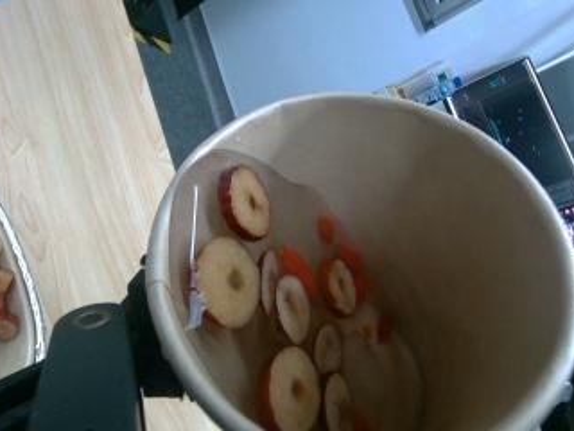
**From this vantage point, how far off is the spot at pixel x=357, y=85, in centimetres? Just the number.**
142.2

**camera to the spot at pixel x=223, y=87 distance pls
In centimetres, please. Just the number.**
171.4

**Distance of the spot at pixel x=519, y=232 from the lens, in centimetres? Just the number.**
8.0

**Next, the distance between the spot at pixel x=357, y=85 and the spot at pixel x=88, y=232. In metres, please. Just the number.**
1.238

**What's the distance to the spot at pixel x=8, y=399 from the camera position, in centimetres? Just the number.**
6.5

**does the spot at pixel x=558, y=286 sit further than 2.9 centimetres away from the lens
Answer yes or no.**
yes

